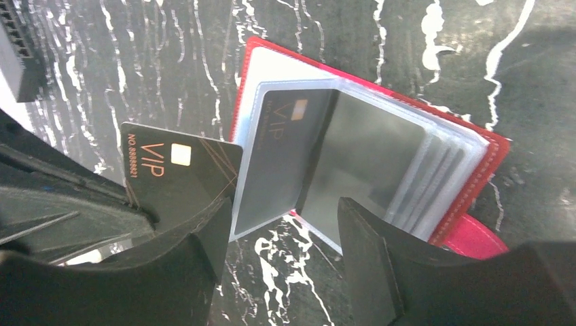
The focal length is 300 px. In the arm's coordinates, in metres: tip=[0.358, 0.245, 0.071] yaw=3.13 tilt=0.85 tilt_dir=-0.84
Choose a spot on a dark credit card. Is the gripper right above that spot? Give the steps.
Dark credit card: pixel (181, 166)
Going straight down, the gripper lands at: (313, 180)
Offset right in the image ≈ -0.032 m
Offset up in the image ≈ 0.020 m
Image right, in the arm's axes = (cos(yaw), sin(yaw)) = (cos(3.13), sin(3.13)) = (-1.000, 0.012)
Image up, in the arm's axes = (-sin(yaw), cos(yaw)) = (-0.012, -1.000)
Move = offset right * image right + offset up * image up = -0.032 * (-1.000, 0.012) + 0.020 * (-0.012, -1.000) = (0.032, -0.020) m
New position = tip + move = (0.358, 0.245) + (0.032, -0.020) = (0.390, 0.225) m
Length of the move = sqrt(0.032^2 + (-0.020)^2) = 0.038 m
Lined up (within 0.02 m)? 0.038 >= 0.02, so no
